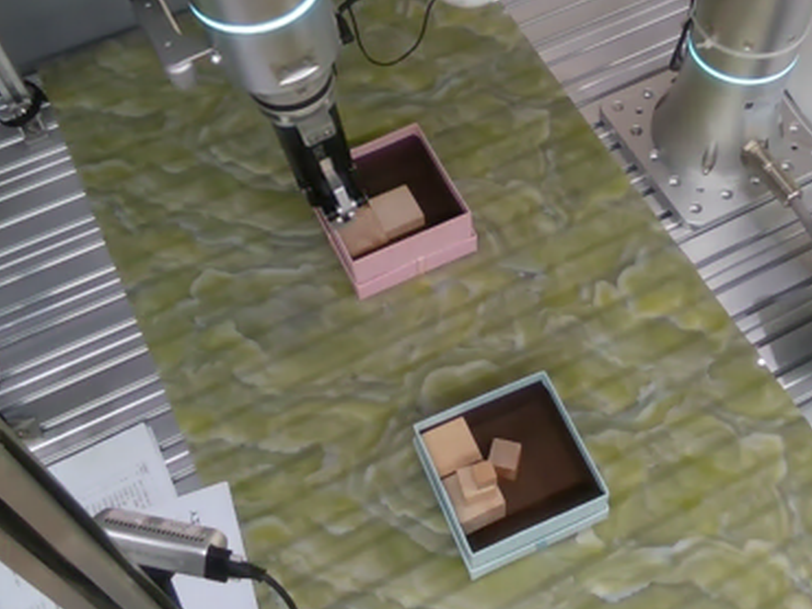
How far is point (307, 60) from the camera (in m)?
0.766
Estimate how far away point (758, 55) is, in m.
1.081
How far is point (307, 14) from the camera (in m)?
0.735
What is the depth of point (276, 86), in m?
0.776
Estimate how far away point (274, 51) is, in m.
0.743
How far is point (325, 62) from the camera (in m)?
0.784
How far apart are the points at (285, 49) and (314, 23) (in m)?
0.029
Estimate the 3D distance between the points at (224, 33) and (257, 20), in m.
0.039
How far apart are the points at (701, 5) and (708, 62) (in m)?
0.064
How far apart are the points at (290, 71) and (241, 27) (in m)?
0.057
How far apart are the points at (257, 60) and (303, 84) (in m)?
0.045
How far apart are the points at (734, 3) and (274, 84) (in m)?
0.508
